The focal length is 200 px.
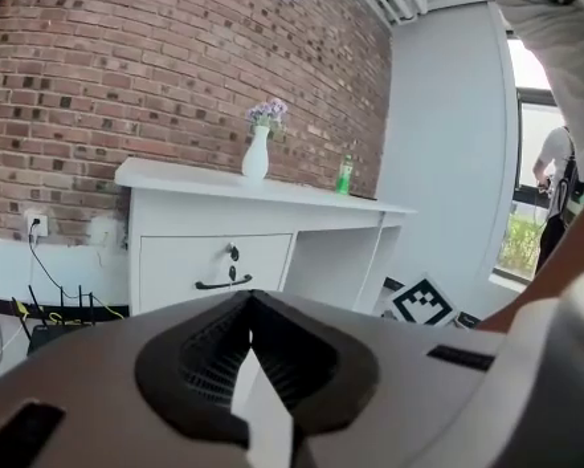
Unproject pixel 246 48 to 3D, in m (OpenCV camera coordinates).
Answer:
(-0.172, -0.862, 0.663)

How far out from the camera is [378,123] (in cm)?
159.9

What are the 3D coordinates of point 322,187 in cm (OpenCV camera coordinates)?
(21.4, -31.0, 134.5)

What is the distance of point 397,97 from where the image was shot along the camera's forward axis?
5.240ft

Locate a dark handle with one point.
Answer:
(223, 284)

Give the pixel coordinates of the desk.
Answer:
(174, 178)

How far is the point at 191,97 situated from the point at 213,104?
0.104 meters

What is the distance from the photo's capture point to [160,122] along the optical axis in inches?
22.68

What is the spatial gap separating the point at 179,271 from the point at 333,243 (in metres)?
0.777

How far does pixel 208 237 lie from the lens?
0.991ft

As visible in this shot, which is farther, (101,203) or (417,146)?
(417,146)

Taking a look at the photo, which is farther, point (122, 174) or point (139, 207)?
point (139, 207)

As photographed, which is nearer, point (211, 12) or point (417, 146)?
point (211, 12)

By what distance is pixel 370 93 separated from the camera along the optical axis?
1.397m

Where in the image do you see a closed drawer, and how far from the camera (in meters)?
(166, 257), 0.264 meters

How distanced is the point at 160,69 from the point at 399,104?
2.016m

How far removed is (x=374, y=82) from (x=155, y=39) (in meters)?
1.690

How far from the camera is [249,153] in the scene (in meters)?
0.699

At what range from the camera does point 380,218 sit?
0.790 metres

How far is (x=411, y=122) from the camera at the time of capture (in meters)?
1.573
